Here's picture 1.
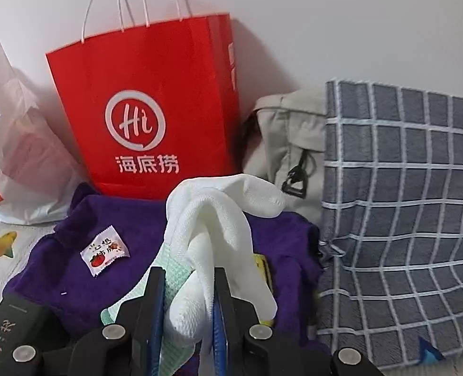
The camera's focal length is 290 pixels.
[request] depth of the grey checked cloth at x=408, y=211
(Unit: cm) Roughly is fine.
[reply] 29
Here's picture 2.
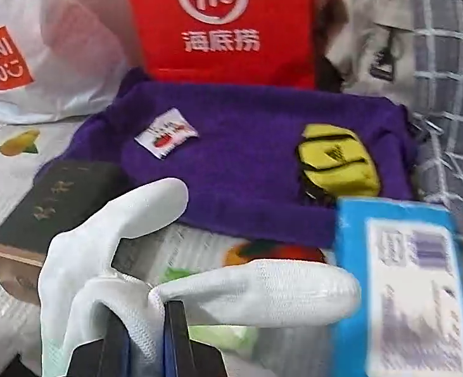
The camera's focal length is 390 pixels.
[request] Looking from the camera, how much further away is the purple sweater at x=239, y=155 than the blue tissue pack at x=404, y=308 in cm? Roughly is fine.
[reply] 21
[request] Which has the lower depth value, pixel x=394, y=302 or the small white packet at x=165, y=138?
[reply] pixel x=394, y=302
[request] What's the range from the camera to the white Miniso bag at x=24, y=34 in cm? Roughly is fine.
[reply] 41
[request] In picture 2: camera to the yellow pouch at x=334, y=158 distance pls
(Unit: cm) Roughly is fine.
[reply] 37
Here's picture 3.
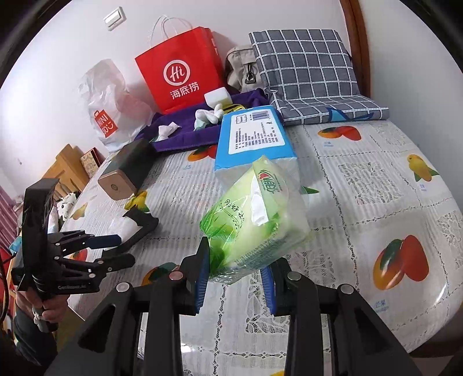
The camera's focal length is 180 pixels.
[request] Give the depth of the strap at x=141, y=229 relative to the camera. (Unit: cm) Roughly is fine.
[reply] 22
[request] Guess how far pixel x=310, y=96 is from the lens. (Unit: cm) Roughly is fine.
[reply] 37
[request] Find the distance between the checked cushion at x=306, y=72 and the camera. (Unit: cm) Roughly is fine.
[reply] 34
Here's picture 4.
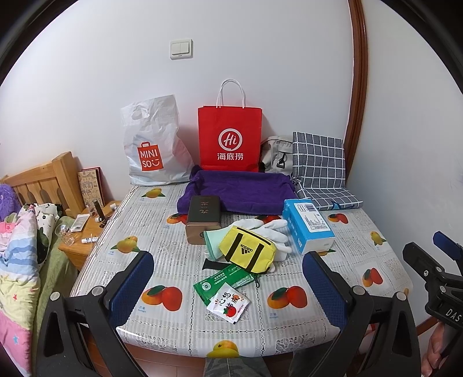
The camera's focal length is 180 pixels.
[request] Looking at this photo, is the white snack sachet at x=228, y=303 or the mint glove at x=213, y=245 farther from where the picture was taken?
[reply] mint glove
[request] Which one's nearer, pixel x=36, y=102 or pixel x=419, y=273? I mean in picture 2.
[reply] pixel x=419, y=273
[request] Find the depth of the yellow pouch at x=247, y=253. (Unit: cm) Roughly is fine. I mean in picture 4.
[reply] 34
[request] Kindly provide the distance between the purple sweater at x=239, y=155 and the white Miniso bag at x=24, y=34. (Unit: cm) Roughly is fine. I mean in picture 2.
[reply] 30
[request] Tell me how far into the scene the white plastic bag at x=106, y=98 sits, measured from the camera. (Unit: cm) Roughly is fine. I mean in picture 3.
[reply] 38
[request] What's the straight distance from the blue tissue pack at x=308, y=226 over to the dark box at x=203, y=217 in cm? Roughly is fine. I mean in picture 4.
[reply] 25
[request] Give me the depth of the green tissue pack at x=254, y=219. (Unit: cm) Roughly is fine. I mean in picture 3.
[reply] 8
